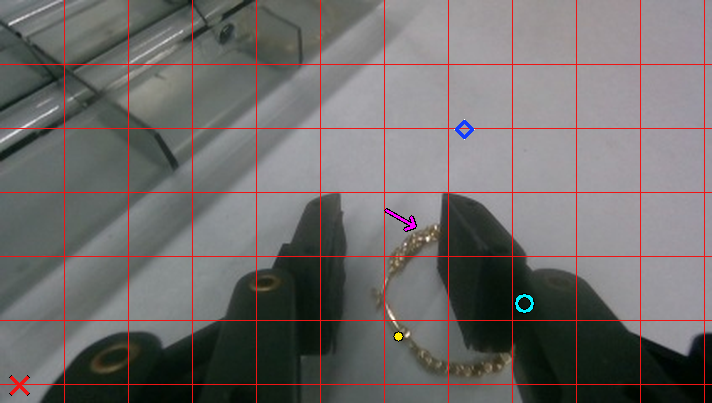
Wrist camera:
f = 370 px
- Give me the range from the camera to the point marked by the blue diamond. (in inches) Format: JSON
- {"value_in": 5.5}
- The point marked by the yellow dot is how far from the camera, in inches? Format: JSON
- {"value_in": 4.1}
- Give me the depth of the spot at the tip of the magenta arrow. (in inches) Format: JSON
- {"value_in": 4.7}
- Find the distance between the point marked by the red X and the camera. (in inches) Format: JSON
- {"value_in": 3.6}
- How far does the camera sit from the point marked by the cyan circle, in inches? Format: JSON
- {"value_in": 2.7}
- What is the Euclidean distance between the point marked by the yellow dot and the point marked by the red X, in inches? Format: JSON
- {"value_in": 3.8}
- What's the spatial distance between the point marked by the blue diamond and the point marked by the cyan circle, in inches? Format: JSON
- {"value_in": 3.4}
